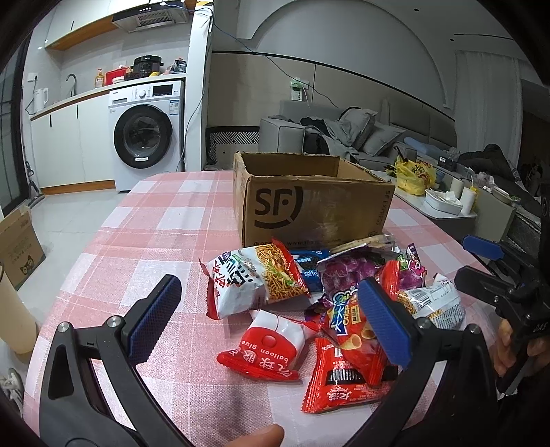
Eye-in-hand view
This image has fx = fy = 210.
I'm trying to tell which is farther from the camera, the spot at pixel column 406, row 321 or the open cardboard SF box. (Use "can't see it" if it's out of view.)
The open cardboard SF box.
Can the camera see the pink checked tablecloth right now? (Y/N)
Y.
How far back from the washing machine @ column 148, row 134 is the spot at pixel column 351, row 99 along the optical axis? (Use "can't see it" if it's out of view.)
Approximately 720 millimetres.
